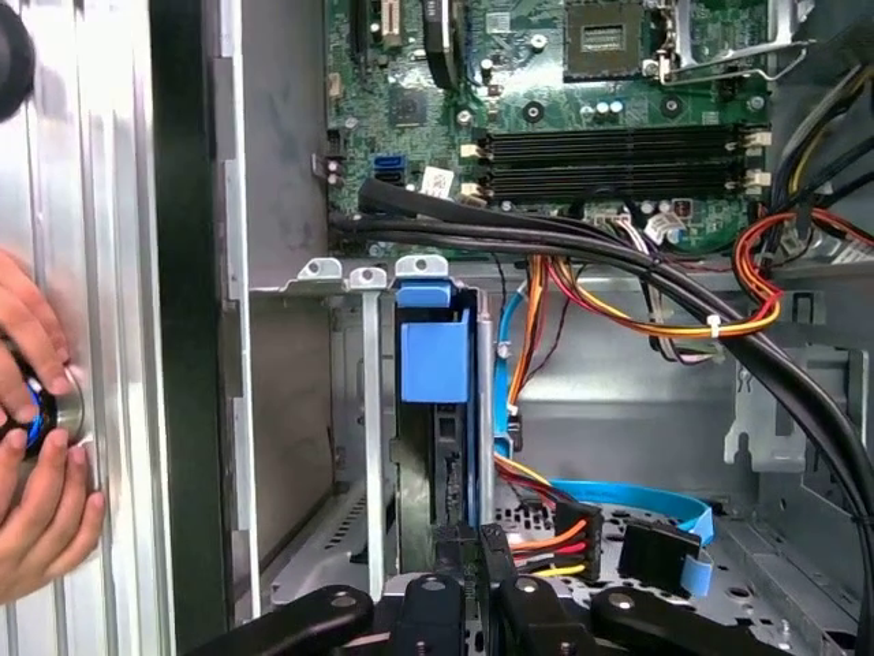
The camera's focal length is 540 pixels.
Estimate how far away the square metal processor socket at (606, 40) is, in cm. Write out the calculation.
Actual size ≈ 4.0 cm
Edges: (566, 40), (641, 40)
Size in pixels = 641 - 566 = 75 px
Distance = focal length · actual size / size in pixels = 540 · 4.0 / 75 = 28.8 cm
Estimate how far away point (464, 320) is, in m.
0.178
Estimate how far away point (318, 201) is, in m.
0.311
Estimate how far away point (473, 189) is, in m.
0.294
